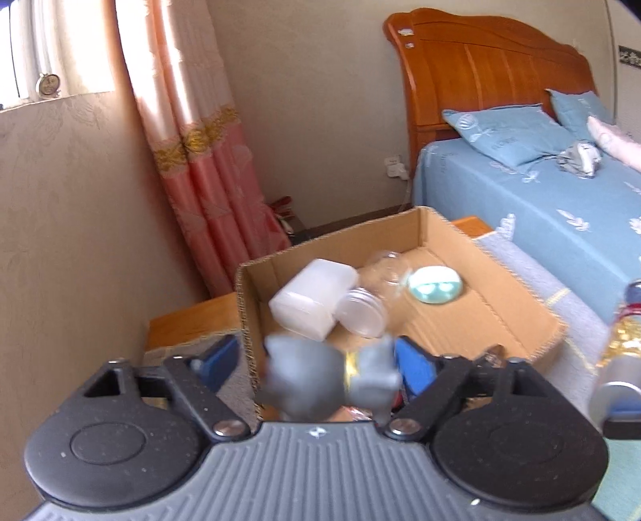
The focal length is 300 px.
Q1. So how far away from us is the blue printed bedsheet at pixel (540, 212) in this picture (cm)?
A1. Roughly 62.2 cm.

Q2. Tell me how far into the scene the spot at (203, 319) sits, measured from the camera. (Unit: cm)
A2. That's 38.0 cm.

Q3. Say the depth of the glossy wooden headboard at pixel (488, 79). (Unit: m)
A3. About 1.010 m.

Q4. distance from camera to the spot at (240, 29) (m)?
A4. The camera is 0.850 m from the spot at (240, 29).

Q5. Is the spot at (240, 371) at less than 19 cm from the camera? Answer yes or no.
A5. no

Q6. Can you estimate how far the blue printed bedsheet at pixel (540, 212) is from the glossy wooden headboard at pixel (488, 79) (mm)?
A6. roughly 851 mm

